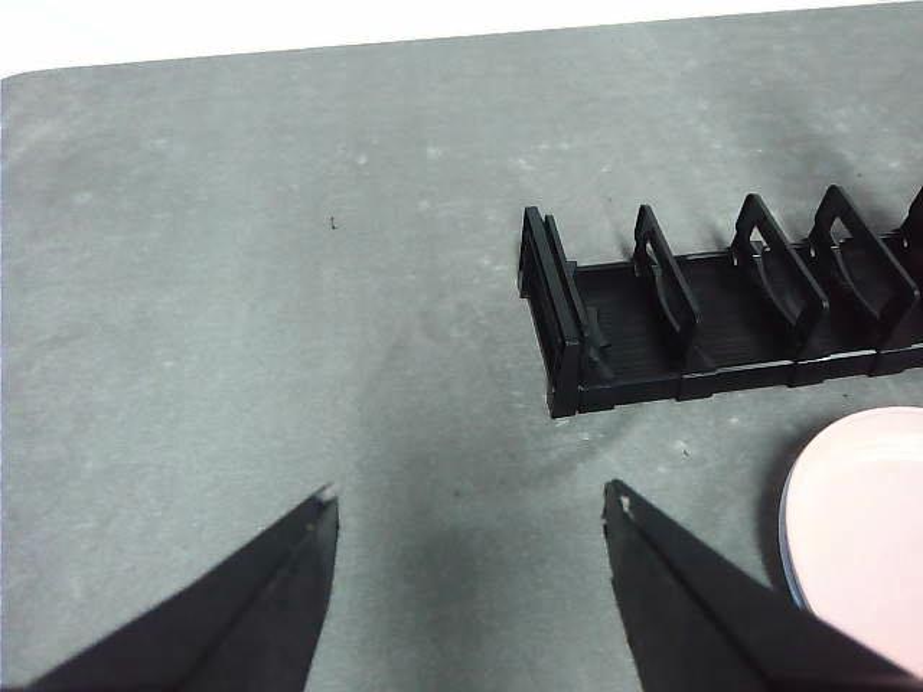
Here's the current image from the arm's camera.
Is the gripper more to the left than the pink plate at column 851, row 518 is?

yes

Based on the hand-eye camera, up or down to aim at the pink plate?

down

